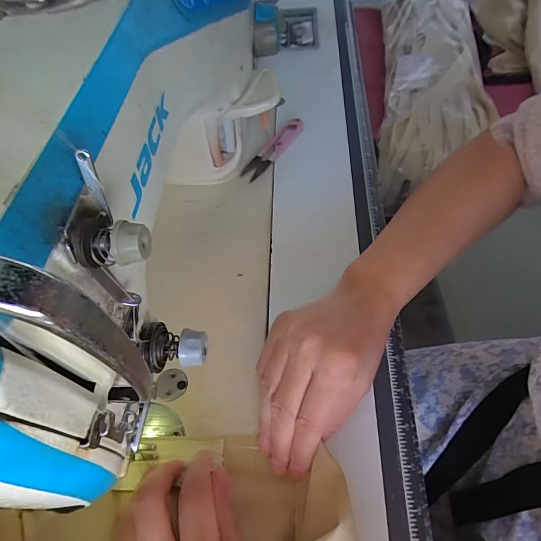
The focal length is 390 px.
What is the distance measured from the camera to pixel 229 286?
13.76 inches

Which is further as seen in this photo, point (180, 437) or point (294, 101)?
point (294, 101)

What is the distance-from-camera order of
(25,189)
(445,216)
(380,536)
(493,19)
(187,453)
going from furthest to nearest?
(493,19), (445,216), (187,453), (380,536), (25,189)

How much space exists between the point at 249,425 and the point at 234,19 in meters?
0.289

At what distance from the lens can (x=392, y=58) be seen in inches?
29.93

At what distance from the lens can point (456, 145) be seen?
670 mm

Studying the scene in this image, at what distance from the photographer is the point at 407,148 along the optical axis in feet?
2.170

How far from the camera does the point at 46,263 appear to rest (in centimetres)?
12.2

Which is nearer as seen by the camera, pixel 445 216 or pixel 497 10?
pixel 445 216

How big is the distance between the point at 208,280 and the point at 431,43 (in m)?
0.714

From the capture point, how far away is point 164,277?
34.9 centimetres

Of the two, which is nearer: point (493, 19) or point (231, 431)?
point (231, 431)

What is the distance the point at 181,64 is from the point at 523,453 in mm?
416

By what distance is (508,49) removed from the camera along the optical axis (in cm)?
82.6

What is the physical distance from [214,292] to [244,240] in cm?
6.0

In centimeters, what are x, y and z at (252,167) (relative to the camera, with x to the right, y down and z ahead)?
(-1.9, -11.2, 42.0)

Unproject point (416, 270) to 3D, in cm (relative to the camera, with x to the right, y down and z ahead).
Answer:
(11.0, 0.0, 29.1)

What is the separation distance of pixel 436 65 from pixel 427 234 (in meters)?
0.594

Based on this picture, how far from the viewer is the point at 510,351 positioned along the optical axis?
445mm

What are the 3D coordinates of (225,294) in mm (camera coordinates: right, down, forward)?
(-40, 21, 346)

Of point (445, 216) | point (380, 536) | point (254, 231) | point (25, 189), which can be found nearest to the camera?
point (25, 189)

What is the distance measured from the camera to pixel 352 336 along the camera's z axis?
0.816 ft

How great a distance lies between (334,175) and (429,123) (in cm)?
29.7
